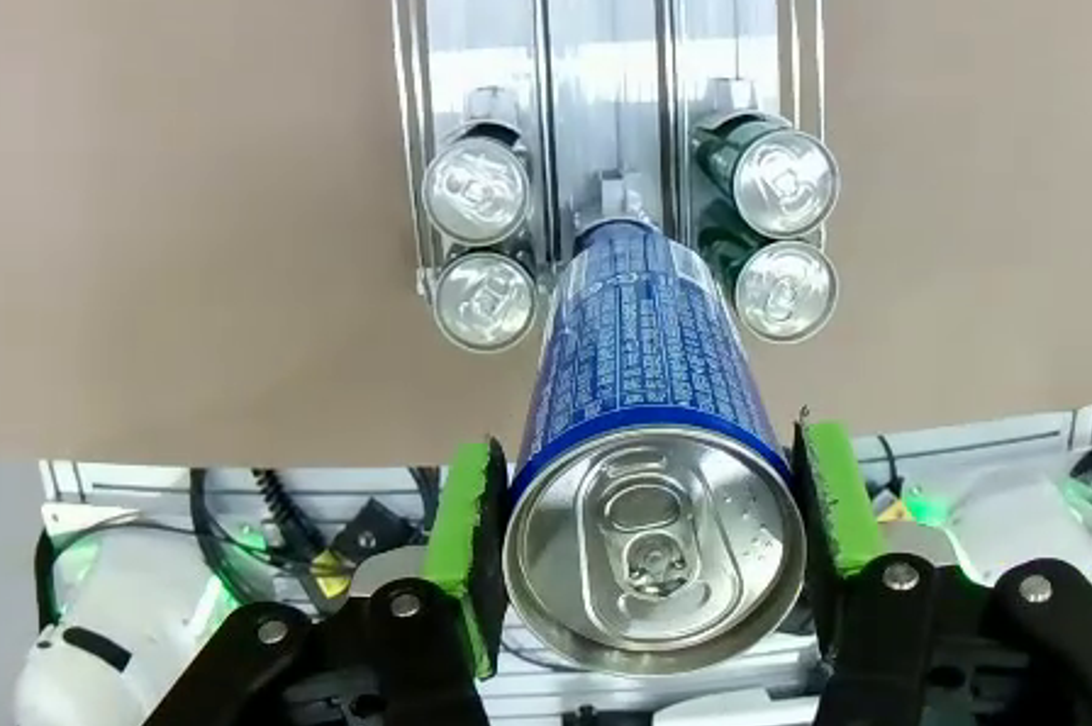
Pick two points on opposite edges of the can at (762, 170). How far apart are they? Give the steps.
Physical size ~ 4.6 cm
Endpoints: (732, 201), (801, 132)
Size in the image = sqrt((801 - 732)**2 + (201 - 132)**2) = 98 px
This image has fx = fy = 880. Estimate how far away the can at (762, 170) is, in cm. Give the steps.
Depth = focal length * physical size / size in the image = 880 * 4.6 / 98 = 41.3 cm
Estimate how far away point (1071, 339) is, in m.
0.588
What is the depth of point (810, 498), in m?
0.137
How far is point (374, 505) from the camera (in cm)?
74.5
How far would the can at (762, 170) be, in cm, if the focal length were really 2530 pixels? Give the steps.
Depth = focal length * physical size / size in the image = 2530 * 4.6 / 98 = 118.8 cm
